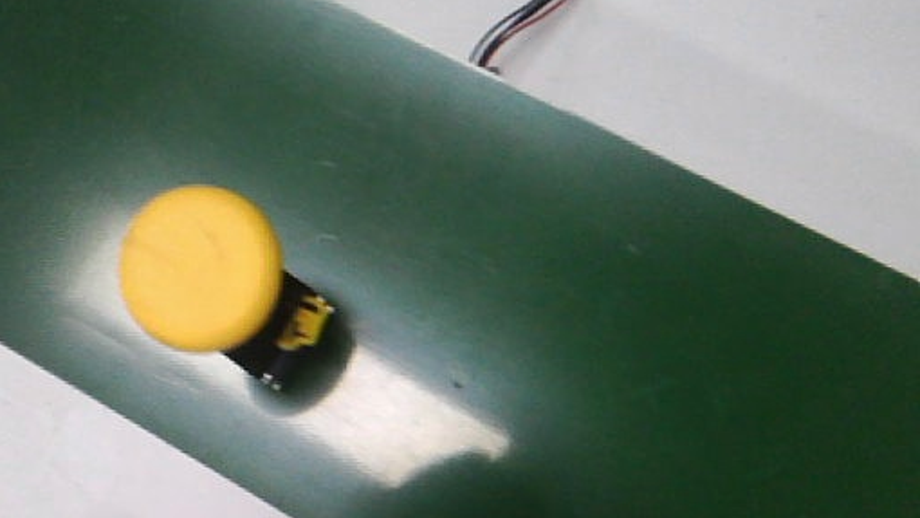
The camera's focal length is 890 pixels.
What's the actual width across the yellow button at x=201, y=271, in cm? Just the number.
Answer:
3
